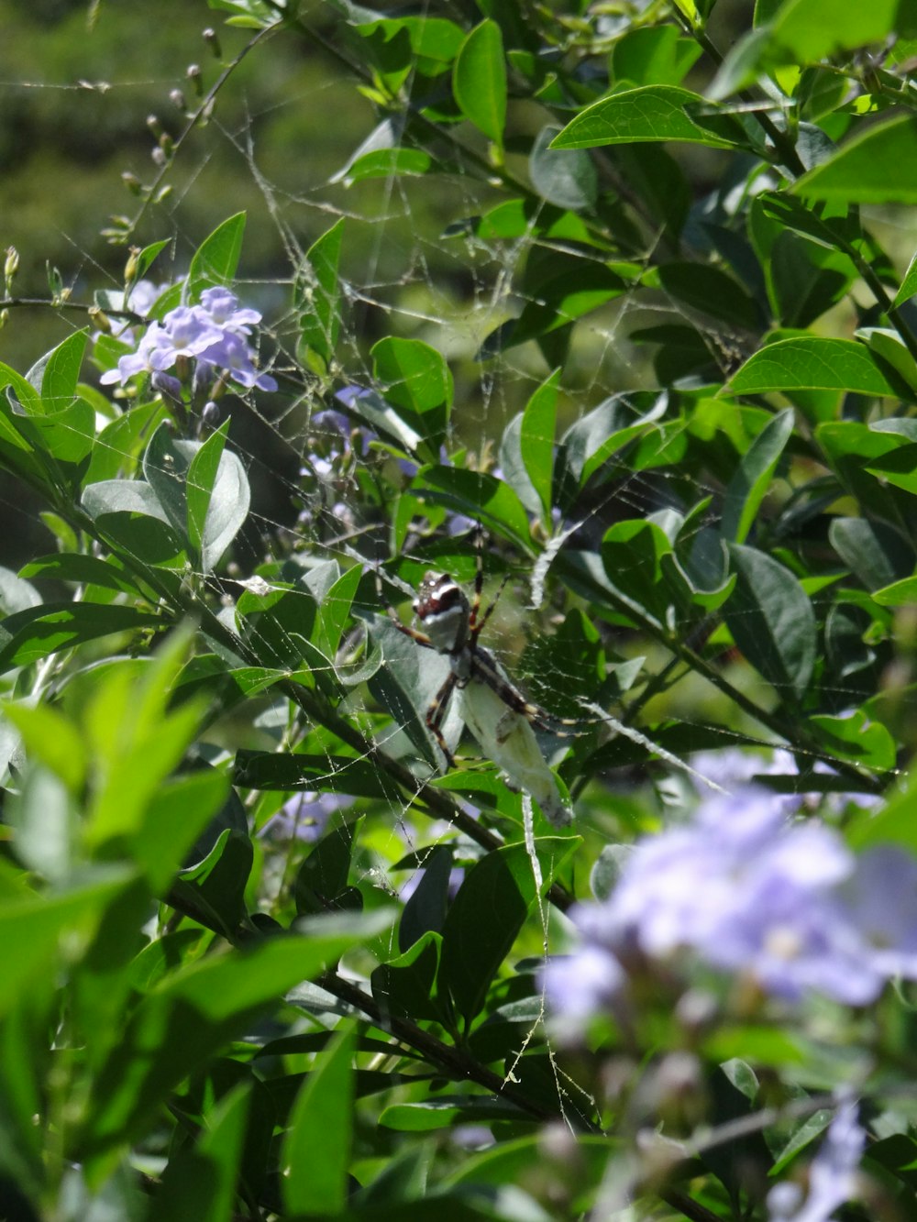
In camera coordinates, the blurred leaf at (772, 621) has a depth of 33.8cm.
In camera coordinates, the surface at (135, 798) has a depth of 19.3cm.
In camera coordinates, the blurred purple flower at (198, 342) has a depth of 33.8cm.
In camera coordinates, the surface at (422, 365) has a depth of 35.2cm.
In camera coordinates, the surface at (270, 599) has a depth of 30.0cm.
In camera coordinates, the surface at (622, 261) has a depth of 38.8cm.
